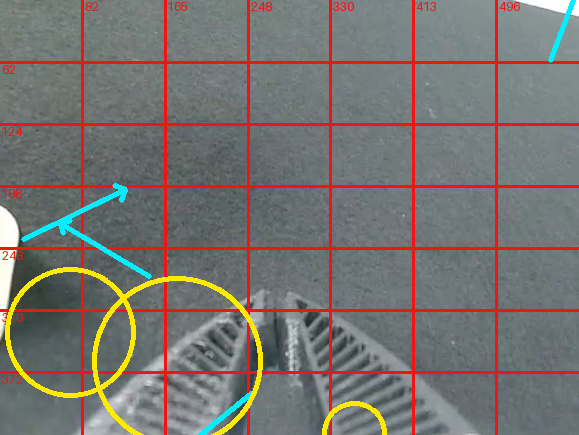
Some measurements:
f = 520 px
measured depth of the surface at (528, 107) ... 291 millimetres
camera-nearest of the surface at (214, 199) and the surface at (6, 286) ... the surface at (6, 286)
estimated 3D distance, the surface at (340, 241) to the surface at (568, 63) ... 215 millimetres
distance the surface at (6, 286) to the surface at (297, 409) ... 109 millimetres
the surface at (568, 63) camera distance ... 322 millimetres
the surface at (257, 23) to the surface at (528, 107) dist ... 161 millimetres
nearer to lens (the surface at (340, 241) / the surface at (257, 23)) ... the surface at (340, 241)
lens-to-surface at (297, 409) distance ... 178 millimetres
